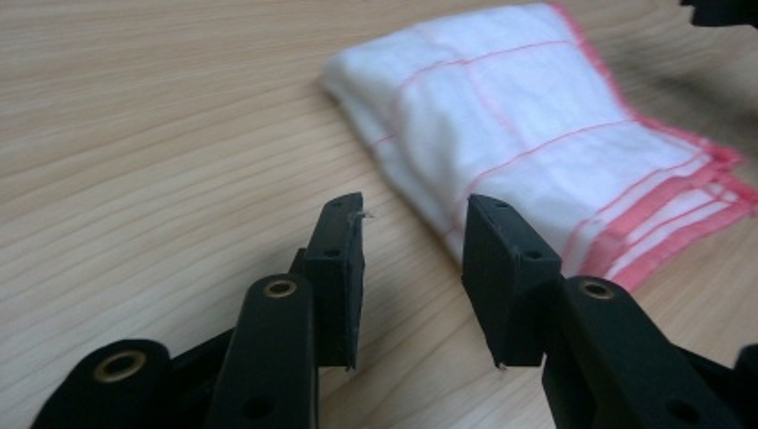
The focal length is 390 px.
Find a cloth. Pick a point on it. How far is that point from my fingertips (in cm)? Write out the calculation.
Where the fingertips would meet: at (412, 240), depth ≈ 11.4 cm
Cloth: at (478, 95), depth ≈ 15.3 cm
Ahead = object depth - fingertip depth = 15.3 - 11.4 = 3.9 cm
Right of the fingertips ≈ 2.9 cm
Down from the fingertips ≈ -5.5 cm
Total distance = √(ahead² + right² + down²) = √(3.9² + 2.9² + (-5.5)²) = 7.3 cm
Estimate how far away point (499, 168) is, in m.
0.138
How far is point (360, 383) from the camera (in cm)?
11.0
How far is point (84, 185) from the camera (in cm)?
12.3
